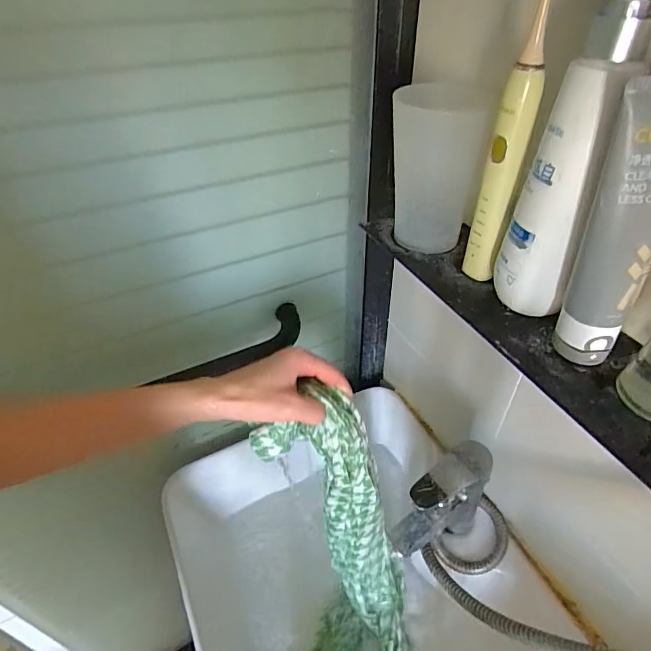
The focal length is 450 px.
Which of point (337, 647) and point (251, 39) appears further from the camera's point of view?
point (337, 647)

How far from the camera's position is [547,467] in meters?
0.429

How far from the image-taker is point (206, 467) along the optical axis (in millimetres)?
600

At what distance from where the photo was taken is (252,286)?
51.1 cm

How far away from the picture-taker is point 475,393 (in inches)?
20.27

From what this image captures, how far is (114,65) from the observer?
0.317 meters

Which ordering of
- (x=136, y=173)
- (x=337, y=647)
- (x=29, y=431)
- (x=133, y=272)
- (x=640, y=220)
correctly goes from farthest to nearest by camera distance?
(x=337, y=647), (x=133, y=272), (x=136, y=173), (x=29, y=431), (x=640, y=220)

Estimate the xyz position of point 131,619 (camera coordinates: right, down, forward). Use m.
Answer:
(-0.288, 0.438, 0.696)

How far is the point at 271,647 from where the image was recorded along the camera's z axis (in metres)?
0.526

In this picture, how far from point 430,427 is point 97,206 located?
475 mm

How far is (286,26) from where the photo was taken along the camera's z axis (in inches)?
13.26

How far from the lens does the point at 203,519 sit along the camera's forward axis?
61.9 cm

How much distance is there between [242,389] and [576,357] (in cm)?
24.4

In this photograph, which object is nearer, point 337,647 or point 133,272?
point 133,272

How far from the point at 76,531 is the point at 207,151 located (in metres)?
0.590

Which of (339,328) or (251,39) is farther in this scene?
(339,328)

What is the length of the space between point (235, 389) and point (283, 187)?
207 millimetres

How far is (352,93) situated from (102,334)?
329 mm

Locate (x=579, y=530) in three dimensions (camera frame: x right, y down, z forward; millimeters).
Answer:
(246, 197, 428)

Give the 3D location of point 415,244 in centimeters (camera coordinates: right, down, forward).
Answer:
(7.9, -7.1, 38.8)

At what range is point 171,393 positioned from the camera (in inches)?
14.06

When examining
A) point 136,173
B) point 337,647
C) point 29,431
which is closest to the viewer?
point 29,431

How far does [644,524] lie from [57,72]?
1.803 feet
